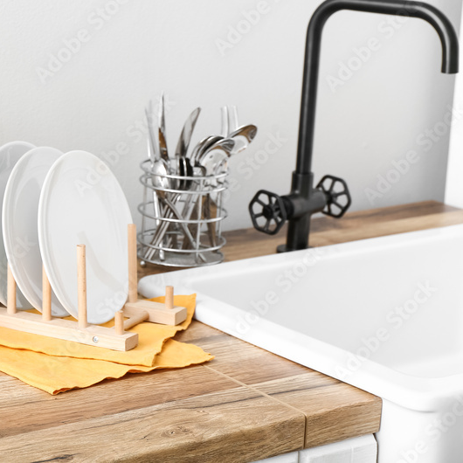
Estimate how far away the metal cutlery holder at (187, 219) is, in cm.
260.0
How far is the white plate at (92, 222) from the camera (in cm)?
238.4
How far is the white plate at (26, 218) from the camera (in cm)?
236.4
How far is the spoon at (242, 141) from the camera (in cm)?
257.1
